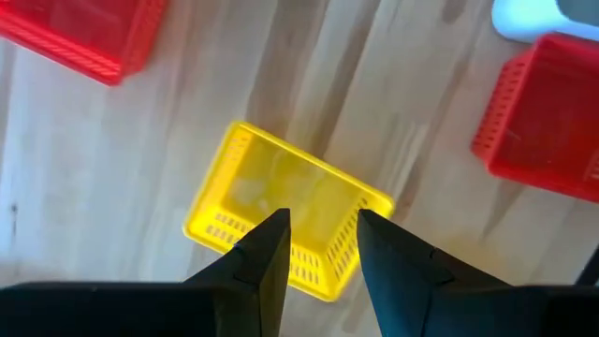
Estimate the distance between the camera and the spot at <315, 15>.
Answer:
Roughly 0.276 m
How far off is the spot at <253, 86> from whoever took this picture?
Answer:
Roughly 0.291 m
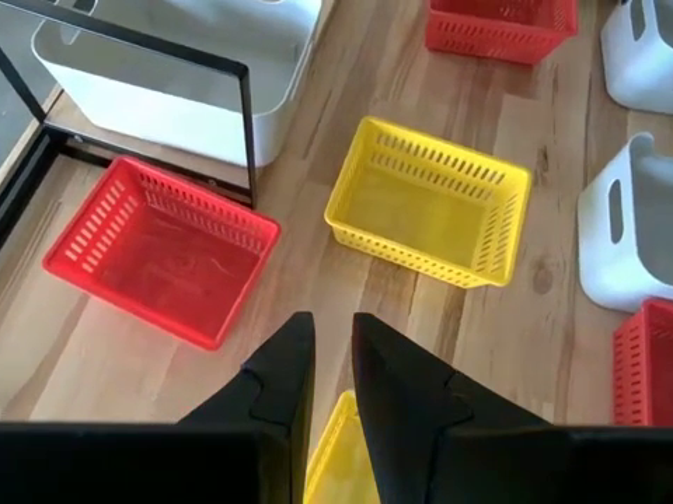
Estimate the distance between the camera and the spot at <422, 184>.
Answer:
Roughly 0.447 m
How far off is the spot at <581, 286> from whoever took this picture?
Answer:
Roughly 0.430 m
